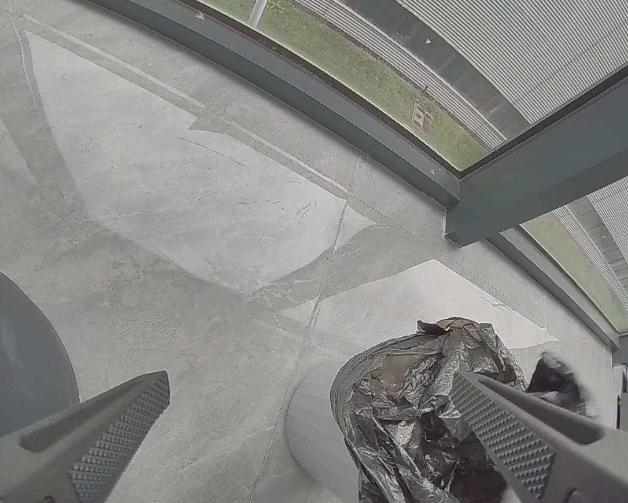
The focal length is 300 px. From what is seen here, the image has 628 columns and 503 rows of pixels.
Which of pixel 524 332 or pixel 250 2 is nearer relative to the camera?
pixel 250 2

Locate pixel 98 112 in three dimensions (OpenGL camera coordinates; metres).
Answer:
(-0.343, 0.216, -0.377)

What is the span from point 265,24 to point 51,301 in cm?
59.5

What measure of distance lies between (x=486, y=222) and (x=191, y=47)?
2.288 feet

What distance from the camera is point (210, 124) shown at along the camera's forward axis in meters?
0.47

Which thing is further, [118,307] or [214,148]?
[214,148]

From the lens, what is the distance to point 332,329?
468 mm

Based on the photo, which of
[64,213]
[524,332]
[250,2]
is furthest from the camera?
[524,332]

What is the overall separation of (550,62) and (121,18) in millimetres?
842

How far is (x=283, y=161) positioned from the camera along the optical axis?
51.6 cm

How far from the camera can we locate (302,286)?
465mm

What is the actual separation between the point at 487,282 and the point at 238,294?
0.62 metres

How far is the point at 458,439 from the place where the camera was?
202 millimetres

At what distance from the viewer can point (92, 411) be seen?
0.204ft

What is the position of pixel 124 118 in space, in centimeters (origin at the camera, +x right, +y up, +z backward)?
(-30.2, 20.8, -39.7)

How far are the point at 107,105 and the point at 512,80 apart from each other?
28.99 inches

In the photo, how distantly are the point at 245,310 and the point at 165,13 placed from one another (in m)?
0.58

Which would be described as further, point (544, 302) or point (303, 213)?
point (544, 302)

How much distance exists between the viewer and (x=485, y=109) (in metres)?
0.53

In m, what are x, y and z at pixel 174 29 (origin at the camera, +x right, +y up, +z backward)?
(-0.271, 0.428, -0.455)

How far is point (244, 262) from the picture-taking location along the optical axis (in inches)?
17.00

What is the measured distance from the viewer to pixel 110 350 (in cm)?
31.6

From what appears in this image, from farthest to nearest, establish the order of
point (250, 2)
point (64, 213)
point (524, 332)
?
point (524, 332) → point (250, 2) → point (64, 213)
